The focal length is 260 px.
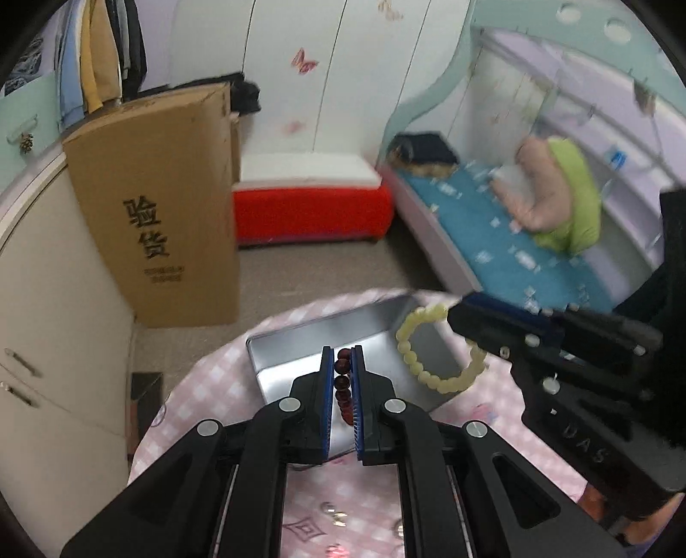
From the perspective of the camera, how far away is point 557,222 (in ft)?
3.28

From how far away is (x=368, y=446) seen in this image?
0.07 meters

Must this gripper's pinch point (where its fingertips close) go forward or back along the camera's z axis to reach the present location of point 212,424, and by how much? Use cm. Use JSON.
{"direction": "back", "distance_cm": 6.5}

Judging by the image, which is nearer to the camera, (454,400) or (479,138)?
(454,400)

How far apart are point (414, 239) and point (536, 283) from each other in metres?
0.85

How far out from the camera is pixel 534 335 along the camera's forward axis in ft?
0.31

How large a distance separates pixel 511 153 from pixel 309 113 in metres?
1.50

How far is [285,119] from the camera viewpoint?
1.11 m

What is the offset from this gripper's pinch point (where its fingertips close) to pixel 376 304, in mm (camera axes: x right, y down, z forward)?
(26, -21, 81)

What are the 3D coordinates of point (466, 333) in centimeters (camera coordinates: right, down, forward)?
(6.3, 2.3, 12.5)

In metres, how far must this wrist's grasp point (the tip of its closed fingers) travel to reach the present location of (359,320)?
0.09

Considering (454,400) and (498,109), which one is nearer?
(454,400)

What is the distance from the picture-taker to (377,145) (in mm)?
1350

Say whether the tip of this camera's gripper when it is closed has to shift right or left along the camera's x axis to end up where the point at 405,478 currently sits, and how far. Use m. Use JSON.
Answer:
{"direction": "right", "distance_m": 0.016}

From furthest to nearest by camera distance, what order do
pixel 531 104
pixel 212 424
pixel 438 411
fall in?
1. pixel 531 104
2. pixel 438 411
3. pixel 212 424

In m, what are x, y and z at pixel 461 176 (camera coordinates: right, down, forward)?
(0.698, -0.668, 1.381)

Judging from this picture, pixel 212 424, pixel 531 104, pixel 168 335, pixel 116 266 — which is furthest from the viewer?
pixel 531 104

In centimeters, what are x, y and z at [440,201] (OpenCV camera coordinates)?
(43.2, -38.7, 110.2)

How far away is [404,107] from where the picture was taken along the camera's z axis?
1171 millimetres

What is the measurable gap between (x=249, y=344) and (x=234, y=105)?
1.03 meters

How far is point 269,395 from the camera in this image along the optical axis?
0.21 metres

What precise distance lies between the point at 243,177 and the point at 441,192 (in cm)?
91.8

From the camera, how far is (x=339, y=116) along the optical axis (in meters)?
1.17

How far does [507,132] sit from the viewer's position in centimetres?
137.4

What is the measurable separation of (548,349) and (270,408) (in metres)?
0.11

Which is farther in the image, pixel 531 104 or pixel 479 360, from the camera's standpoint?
pixel 531 104

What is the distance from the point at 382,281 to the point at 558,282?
0.89 meters
